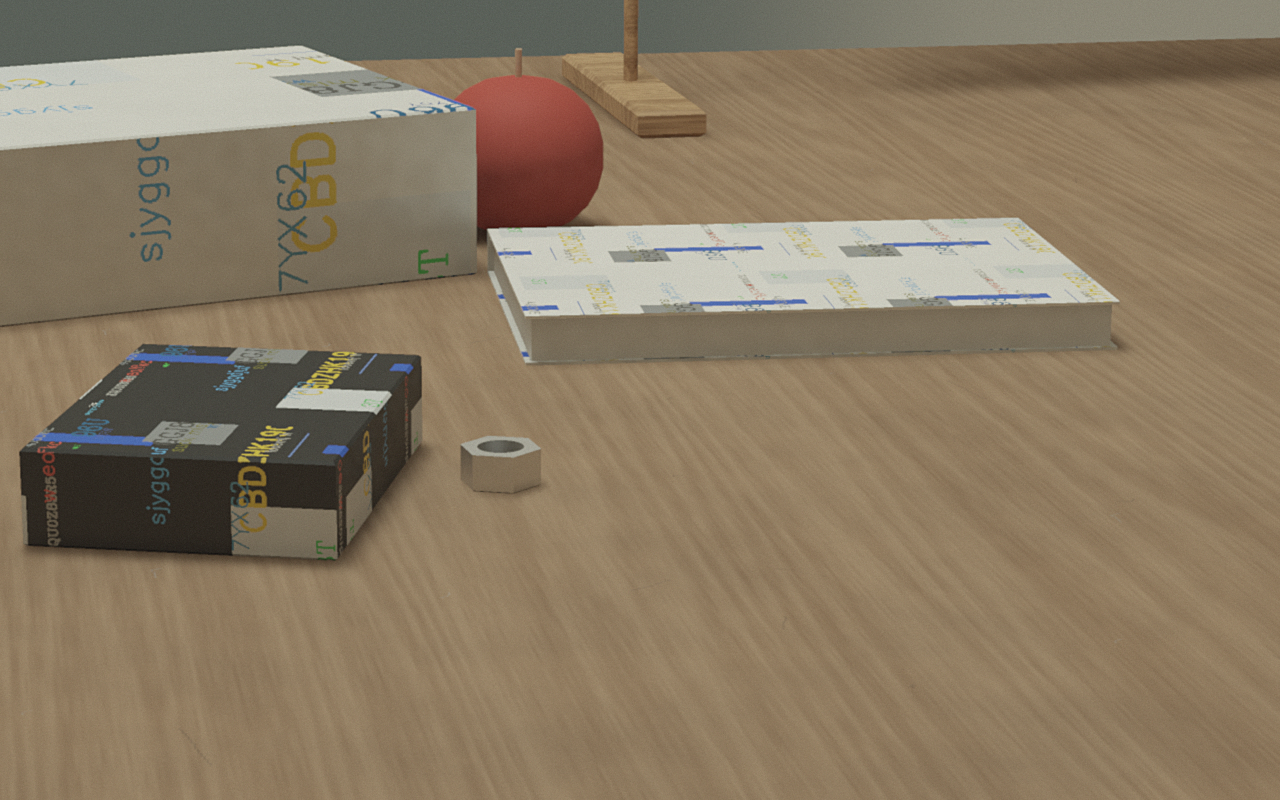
depth of the book at (x=792, y=291) relative to the box at (x=224, y=452), how much more
Reply in plain English.
Roughly 219mm farther from the camera.
Is it more than 2600mm from the camera to the surface at (x=262, y=112)? Reply YES or NO.
NO
For this image, determine the depth of the nut at (x=500, y=464). Reply in plain English.
847mm.
How far is the surface at (x=1279, y=632) from me, looking through this camera? Reply in plain English.
Roughly 746mm from the viewpoint.
